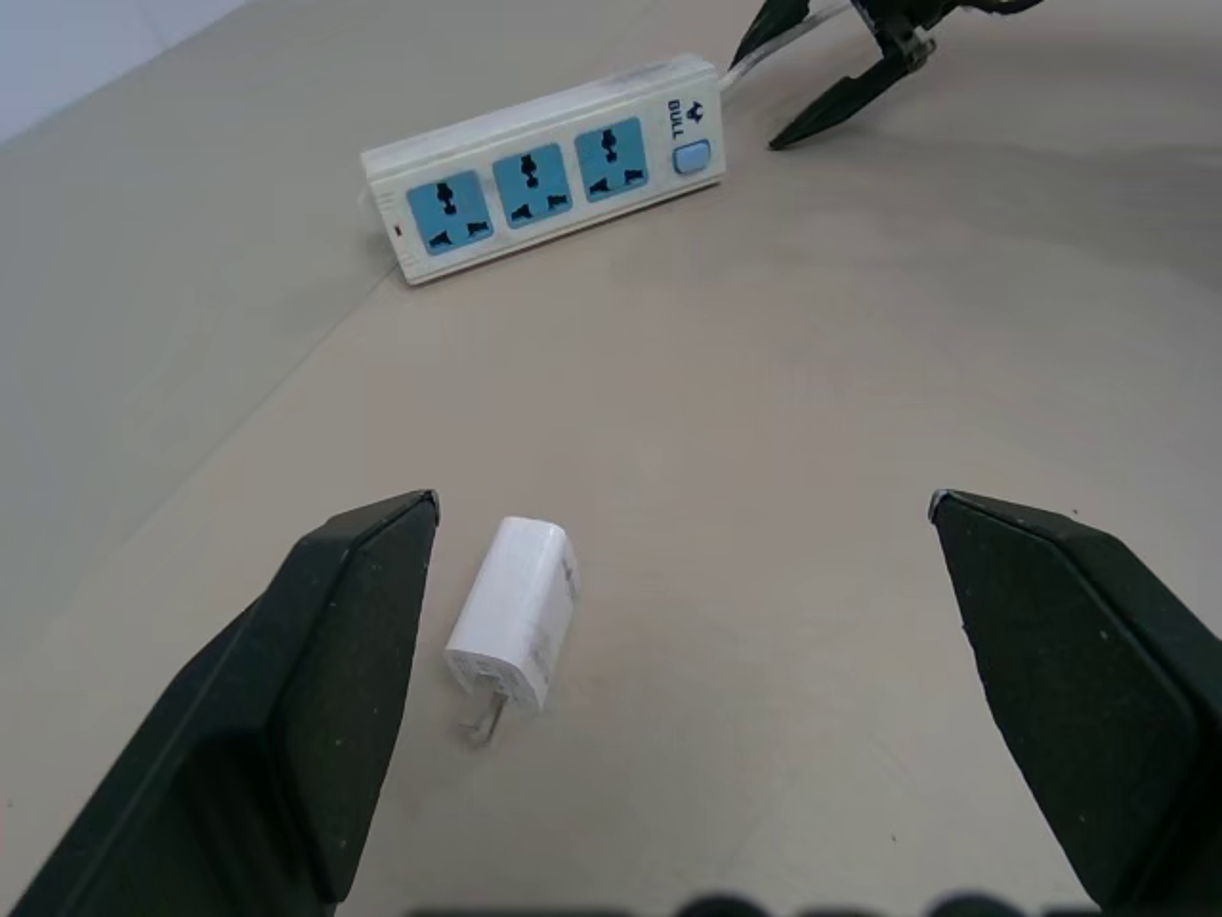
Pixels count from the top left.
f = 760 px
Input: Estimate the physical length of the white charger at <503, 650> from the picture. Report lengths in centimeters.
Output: About 6.6 cm
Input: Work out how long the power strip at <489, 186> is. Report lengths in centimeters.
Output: About 16.4 cm
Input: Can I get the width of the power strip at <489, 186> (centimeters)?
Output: About 5.8 cm
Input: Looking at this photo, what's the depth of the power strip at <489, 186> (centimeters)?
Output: About 33.9 cm
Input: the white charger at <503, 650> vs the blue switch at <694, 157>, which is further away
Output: The blue switch
